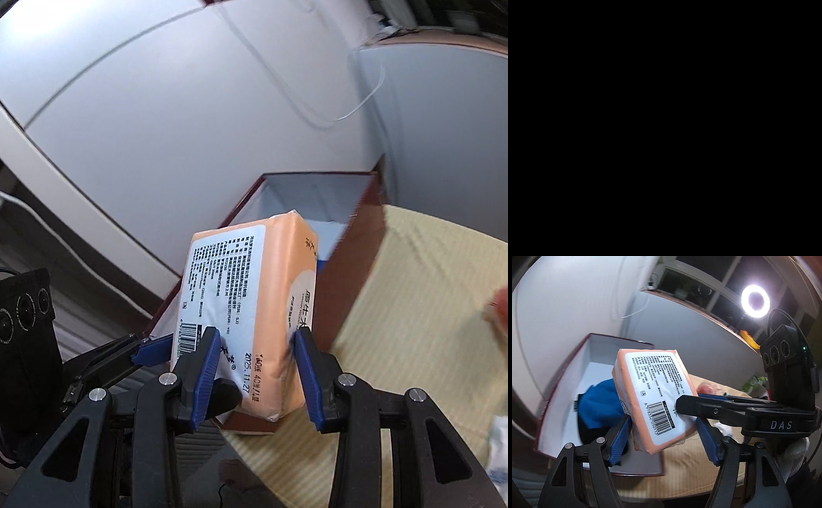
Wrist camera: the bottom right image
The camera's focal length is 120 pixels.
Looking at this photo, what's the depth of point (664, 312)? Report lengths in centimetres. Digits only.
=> 57.7
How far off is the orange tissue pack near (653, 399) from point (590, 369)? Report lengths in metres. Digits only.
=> 0.288
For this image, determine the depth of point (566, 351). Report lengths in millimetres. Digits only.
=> 179
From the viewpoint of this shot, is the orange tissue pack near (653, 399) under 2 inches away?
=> No
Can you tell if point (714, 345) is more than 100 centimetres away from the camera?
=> No
